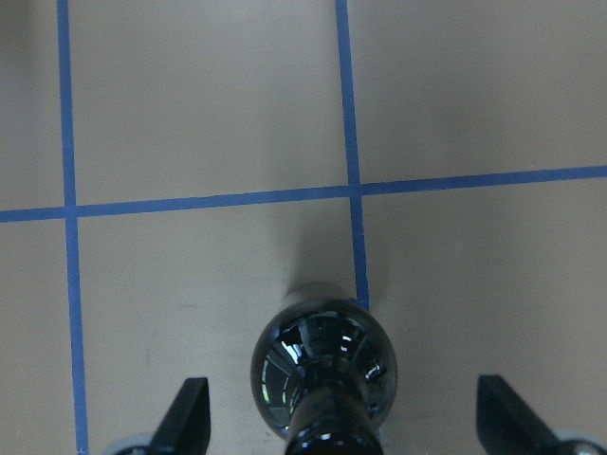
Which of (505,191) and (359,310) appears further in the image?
(505,191)

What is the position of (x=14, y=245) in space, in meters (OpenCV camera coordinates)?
(-0.247, 0.016, 0.369)

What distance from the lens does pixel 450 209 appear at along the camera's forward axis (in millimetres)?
366

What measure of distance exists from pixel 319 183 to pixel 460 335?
17.2cm

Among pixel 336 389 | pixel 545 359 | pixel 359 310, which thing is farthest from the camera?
pixel 545 359

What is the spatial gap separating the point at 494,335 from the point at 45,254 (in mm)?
380

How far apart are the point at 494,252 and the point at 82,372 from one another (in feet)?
1.172

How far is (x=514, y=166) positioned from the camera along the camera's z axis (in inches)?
14.44

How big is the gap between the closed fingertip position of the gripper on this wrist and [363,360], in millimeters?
42

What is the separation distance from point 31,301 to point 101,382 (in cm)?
9.0

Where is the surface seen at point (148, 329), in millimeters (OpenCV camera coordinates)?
(-132, 85, 365)

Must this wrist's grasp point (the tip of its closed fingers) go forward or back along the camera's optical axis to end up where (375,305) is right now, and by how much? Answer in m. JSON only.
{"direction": "forward", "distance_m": 0.203}

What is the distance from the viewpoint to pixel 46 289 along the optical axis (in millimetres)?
367

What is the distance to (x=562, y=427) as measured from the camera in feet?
1.176

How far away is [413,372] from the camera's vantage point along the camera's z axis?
361mm

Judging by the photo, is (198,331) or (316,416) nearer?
(316,416)

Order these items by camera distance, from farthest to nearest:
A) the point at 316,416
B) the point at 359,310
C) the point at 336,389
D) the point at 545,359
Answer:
1. the point at 545,359
2. the point at 359,310
3. the point at 336,389
4. the point at 316,416

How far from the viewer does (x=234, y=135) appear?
37.0cm

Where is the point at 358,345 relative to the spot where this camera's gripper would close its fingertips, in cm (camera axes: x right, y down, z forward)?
(1.1, -0.4, 4.2)

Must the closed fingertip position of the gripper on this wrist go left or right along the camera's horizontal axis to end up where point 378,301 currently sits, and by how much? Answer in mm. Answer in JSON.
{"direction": "right", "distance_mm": 47}

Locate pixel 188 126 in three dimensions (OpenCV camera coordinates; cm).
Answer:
(-10.1, -8.5, 37.1)

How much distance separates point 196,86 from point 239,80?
37 millimetres

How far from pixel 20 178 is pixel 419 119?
34.1 cm

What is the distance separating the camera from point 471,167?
0.367m

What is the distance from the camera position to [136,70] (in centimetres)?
37.3

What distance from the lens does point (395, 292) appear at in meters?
0.364
